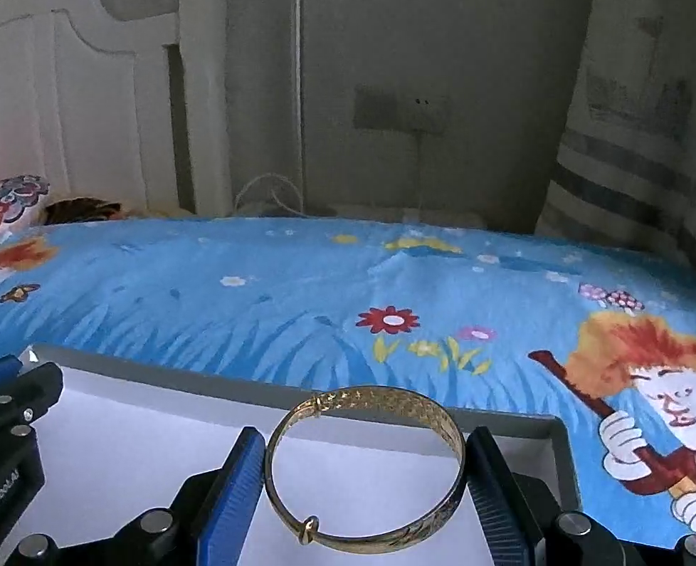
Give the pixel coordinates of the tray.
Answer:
[191,380]

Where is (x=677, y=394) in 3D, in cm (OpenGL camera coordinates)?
(21.8, -6.7, -22.4)

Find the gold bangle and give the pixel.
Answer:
(362,473)

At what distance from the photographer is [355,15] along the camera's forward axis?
72.5 cm

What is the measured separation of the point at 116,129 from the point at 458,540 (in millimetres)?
1013

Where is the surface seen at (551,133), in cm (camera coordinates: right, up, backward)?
(40.1, 30.8, -77.7)

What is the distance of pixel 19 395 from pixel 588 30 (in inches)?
29.52

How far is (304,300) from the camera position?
31.7cm

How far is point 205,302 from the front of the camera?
0.315 m

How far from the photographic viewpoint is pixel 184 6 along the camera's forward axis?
697 millimetres

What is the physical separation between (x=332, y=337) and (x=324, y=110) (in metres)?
0.665

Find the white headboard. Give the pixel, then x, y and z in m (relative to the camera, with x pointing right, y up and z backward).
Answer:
(42, 67), at (-0.740, 0.547, -0.781)

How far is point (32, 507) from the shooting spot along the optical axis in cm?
15.1

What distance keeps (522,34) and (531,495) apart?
0.860 meters

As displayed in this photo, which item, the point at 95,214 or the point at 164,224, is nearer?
the point at 164,224

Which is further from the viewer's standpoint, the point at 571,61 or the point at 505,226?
the point at 505,226

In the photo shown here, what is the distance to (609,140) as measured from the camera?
0.503m

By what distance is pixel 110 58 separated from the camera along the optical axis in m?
0.771

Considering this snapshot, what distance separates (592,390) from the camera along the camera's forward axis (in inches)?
9.13

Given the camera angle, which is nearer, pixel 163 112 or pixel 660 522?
pixel 660 522
